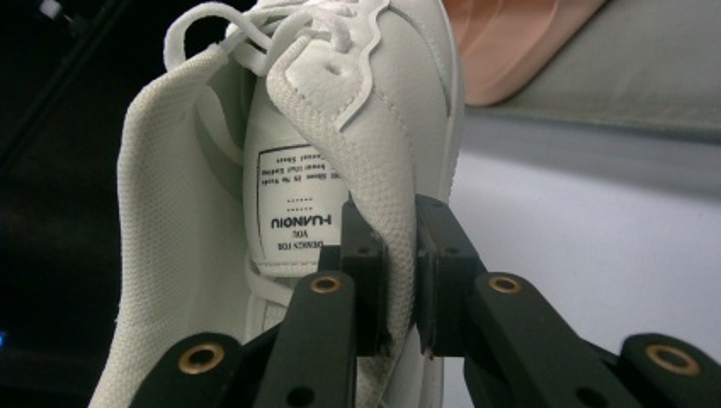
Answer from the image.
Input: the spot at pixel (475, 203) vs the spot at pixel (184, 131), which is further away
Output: The spot at pixel (475, 203).
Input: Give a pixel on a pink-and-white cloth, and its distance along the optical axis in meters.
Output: Not in view.
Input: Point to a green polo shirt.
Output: Not in this picture.
